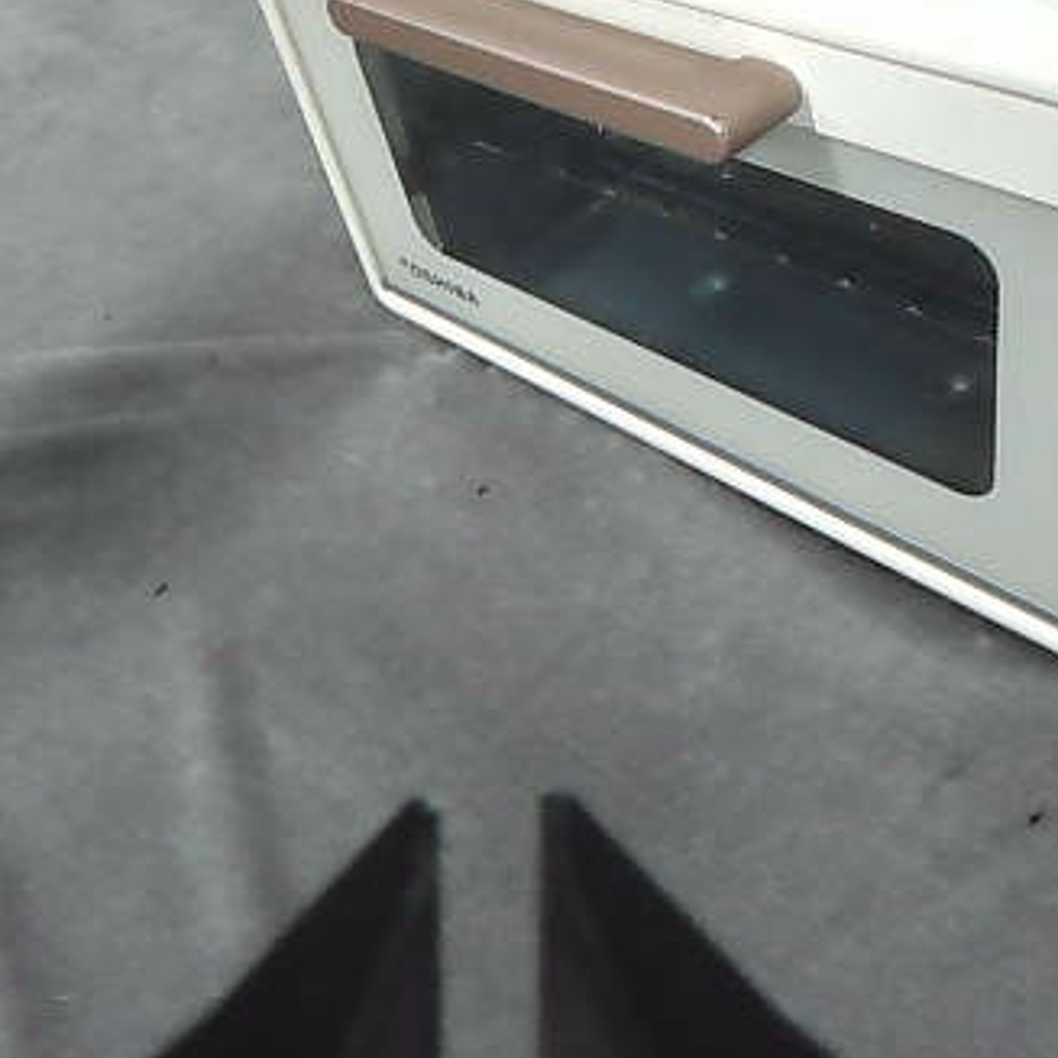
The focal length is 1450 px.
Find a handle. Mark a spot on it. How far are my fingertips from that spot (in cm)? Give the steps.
Where the fingertips would meet: pixel (493, 847), depth ≈ 12.3 cm
Handle: pixel (697, 105), depth ≈ 32.5 cm
Forward = object depth - fingertip depth = 32.5 - 12.3 = 20.2 cm
Right of the fingertips ≈ 4.7 cm
Down from the fingertips ≈ -11.7 cm
Distance = √(forward² + right² + down²) = √(20.2² + 4.7² + (-11.7)²) = 23.8 cm
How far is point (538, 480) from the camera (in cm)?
52.0
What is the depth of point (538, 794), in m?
0.43
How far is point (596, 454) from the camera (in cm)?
52.2
